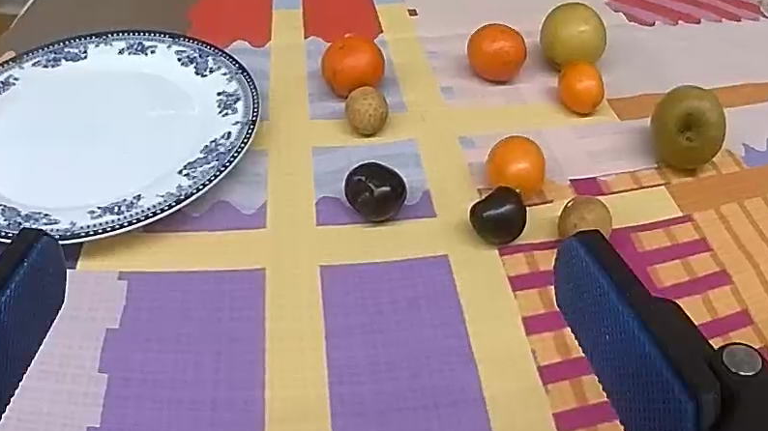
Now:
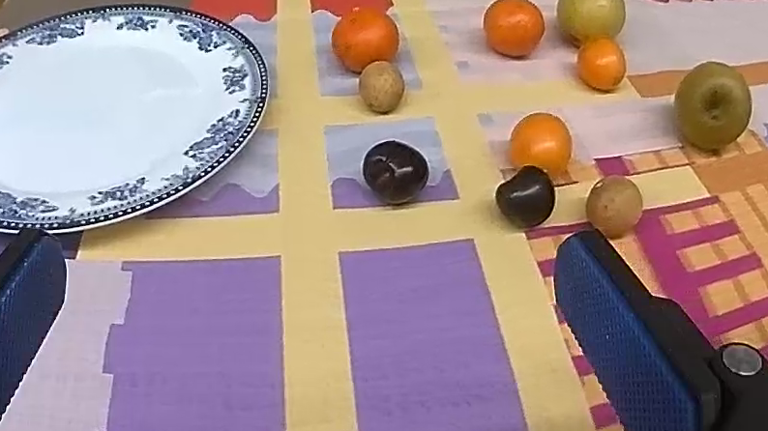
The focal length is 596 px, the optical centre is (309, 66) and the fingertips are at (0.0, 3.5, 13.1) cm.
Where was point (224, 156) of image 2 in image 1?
[216, 174]
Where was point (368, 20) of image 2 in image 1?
[355, 47]
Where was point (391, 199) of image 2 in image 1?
[371, 217]
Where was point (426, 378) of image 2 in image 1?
[399, 383]
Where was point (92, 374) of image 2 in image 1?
[88, 375]
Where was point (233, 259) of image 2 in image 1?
[222, 271]
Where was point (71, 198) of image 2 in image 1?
[72, 212]
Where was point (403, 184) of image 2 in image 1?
[382, 203]
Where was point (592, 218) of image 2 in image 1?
[563, 236]
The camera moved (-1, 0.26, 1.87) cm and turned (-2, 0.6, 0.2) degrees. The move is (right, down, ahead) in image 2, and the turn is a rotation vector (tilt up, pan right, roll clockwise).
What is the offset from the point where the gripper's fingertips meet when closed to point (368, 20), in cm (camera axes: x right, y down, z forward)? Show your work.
Match in image 1: (355, 47)
Lens distortion: small
With the camera's turn undone = (355, 47) rotated by (2, -0.6, -0.2) degrees = (349, 26)
Disparity in x = 349 - 368 = -19 px
Pixels from centre = 349 - 309 = 40 px
Depth = (focal length × move right - pixels from centre × move ahead) / disparity = (596 × (-1) - 40 × 1.87) / (-19) = (-596 - 74.8) / (-19) = -670.8 / (-19) = 35.3 cm
Right of the camera = (x - centre x) × depth / focal length = (368 - 309) × 35.3 / 596 = 3.5 cm
Down from the camera = (y - centre y) × depth / focal length = (20 - 66) × 35.3 / 596 = -2.7 cm
Offset = (right, down, depth) - fingertips = (3.5, -2.7, 35.3) - (0.0, 3.5, 13.1) = (3.5, -6.2, 22.2) cm
Would closing now pinch that exact spot? no
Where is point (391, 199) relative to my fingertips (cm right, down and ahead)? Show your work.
Match in image 1: (371, 217)
Lens distortion: small
With the camera's turn undone = (371, 217) rotated by (2, -0.6, -0.2) degrees = (365, 195)
Disparity in x = 365 - 391 = -26 px
Pixels from centre = 365 - 309 = 56 px
Depth = (focal length × move right - pixels from centre × move ahead) / disparity = (596 × (-1) - 56 × 1.87) / (-26) = (-596 - 104.72) / (-26) = -700.72 / (-26) = 27.0 cm
Right of the camera ≈ 3.8 cm
Down from the camera ≈ 6.2 cm
Offset = (right, down, depth) - fingertips = (3.8, 6.2, 27.0) - (0.0, 3.5, 13.1) = (3.8, 2.7, 13.9) cm
Would closing now pinch that exact spot? no
